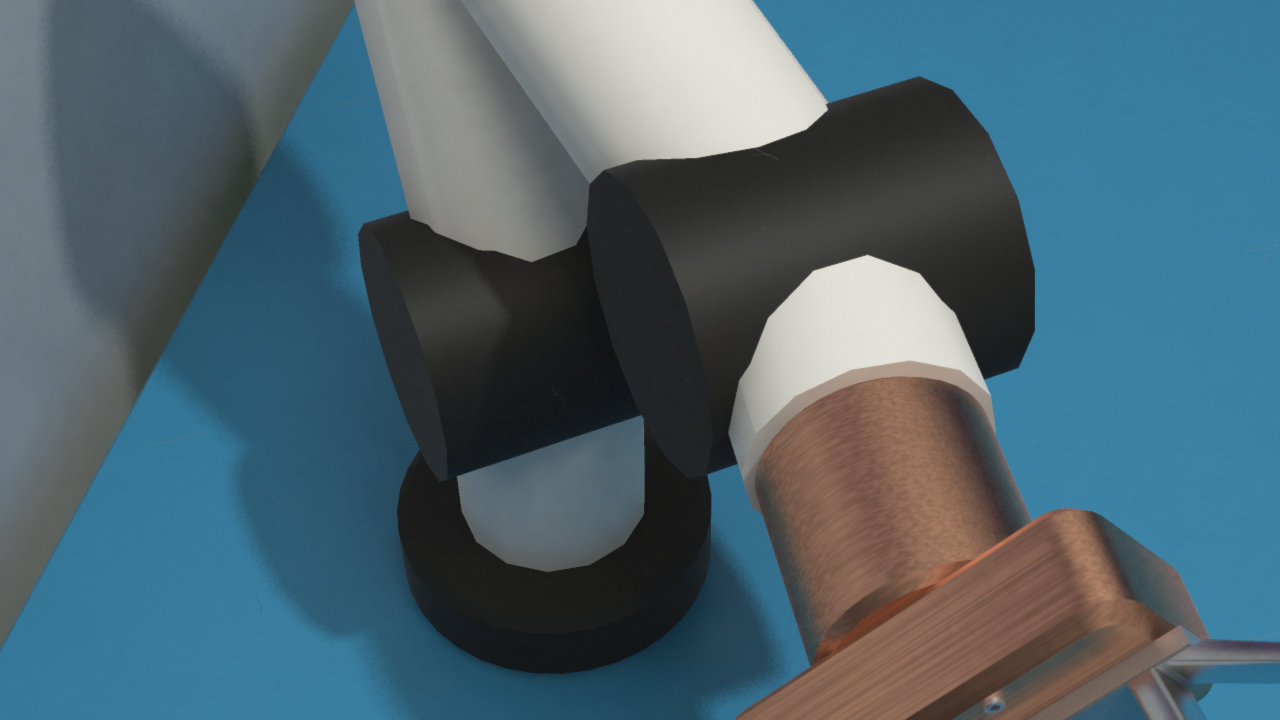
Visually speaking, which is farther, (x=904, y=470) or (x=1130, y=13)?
(x=1130, y=13)

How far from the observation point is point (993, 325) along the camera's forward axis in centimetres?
58.4

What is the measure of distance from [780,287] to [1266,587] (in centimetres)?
34.4

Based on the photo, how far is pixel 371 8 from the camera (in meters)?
0.662

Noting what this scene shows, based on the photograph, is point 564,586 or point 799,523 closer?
point 799,523

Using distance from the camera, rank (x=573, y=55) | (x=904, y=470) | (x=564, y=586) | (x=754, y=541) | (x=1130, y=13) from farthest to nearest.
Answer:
1. (x=1130, y=13)
2. (x=754, y=541)
3. (x=564, y=586)
4. (x=573, y=55)
5. (x=904, y=470)

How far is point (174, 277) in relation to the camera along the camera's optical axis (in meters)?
0.953

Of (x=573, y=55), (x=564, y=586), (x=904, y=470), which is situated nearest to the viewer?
(x=904, y=470)

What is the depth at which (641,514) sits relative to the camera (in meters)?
0.791

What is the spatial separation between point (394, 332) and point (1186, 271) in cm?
39.7

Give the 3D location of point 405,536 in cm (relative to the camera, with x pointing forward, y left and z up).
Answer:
(79.1, 9.1, -6.8)

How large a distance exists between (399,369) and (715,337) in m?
0.204

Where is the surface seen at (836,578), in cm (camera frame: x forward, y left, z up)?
(50.7, -4.9, -5.4)

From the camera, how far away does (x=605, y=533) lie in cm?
77.1

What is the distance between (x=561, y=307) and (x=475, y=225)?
0.039 metres

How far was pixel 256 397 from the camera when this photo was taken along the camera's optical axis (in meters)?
0.884

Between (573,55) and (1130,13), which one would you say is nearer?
(573,55)

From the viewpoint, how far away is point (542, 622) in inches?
29.99

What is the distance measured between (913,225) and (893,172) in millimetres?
16

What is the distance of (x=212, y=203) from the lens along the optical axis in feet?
3.221

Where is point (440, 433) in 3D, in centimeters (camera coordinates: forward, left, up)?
(68.2, 6.6, -2.4)

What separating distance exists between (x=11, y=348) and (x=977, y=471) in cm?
44.4

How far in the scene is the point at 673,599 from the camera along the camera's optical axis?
0.782 m
